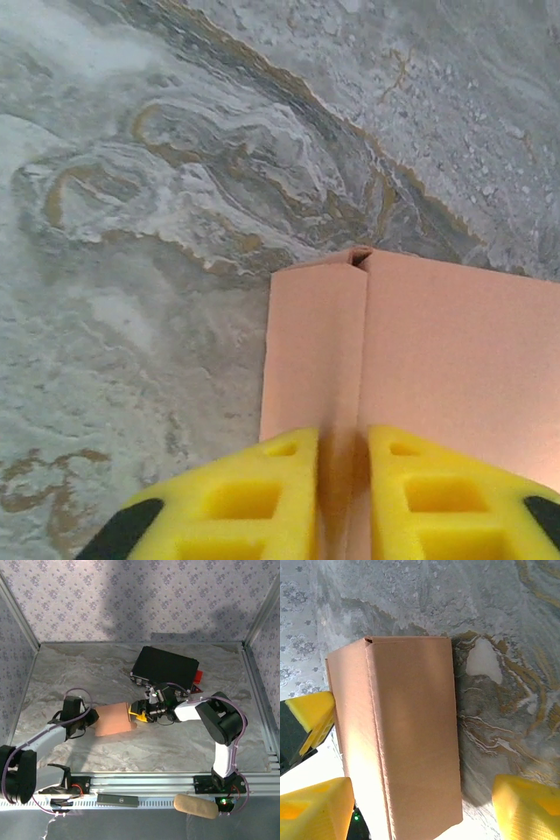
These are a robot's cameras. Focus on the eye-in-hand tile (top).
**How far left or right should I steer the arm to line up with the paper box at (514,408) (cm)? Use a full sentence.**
The lateral offset of the paper box at (514,408) from the gripper fingertips is 4.5 centimetres to the right.

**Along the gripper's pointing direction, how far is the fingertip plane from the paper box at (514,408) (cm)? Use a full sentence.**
In the gripper's forward direction, the gap from the tips to the paper box at (514,408) measures 2.4 centimetres.

